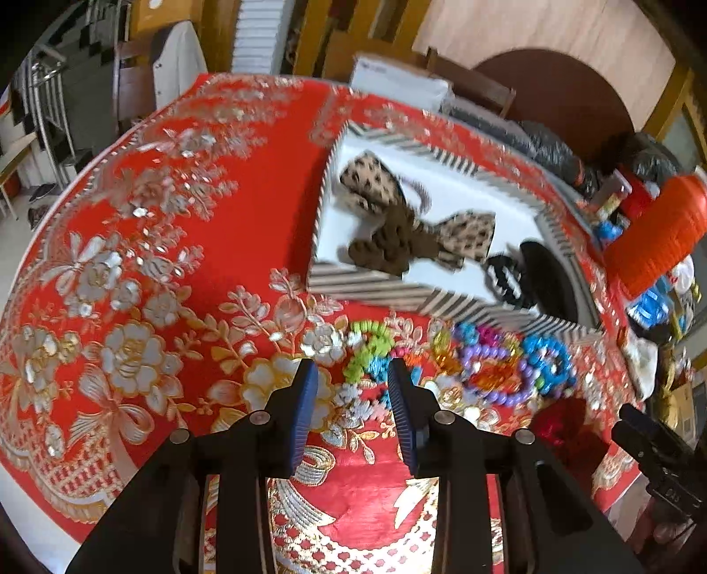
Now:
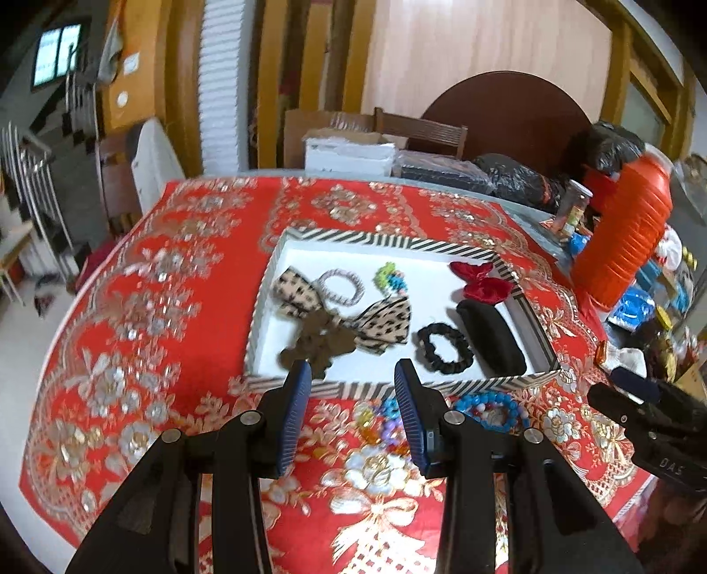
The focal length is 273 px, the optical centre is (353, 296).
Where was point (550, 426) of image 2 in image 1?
[587, 390]
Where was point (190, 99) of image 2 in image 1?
[231, 6]
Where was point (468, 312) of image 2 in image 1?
[532, 253]
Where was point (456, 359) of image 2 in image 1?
[521, 296]
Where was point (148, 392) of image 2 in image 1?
[153, 282]
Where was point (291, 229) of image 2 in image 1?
[352, 125]
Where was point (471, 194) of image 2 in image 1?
[516, 151]
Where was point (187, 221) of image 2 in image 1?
[221, 107]
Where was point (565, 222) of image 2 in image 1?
[600, 207]
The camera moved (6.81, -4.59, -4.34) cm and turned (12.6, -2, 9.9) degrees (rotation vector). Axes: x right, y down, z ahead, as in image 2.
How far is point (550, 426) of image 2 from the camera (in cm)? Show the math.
Same point in image 1: (587, 390)
Lens distortion: too large to triangulate
Estimated depth ~ 21.9 cm
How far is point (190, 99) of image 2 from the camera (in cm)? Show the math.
Same point in image 1: (231, 6)
Lens distortion: too large to triangulate
Estimated depth ~ 75.6 cm
